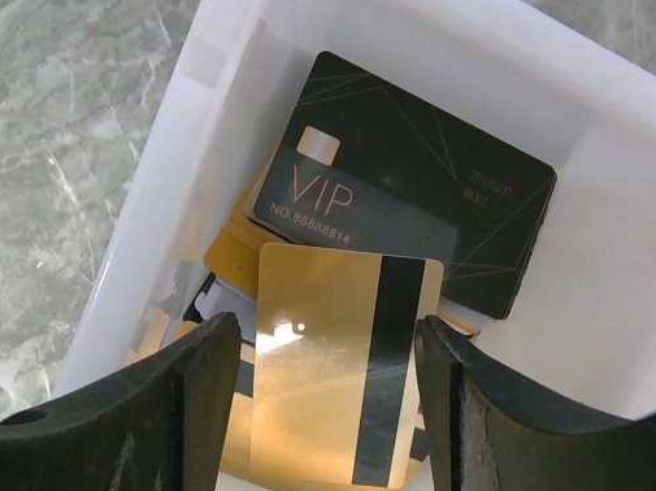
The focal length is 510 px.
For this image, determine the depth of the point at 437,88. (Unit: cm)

13.9 centimeters.

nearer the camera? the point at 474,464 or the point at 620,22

The point at 474,464.

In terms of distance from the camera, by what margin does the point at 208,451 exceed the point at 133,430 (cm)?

3.9 centimeters.

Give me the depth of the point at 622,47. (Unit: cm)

17.3 centimeters.

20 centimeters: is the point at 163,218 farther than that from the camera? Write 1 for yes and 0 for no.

0

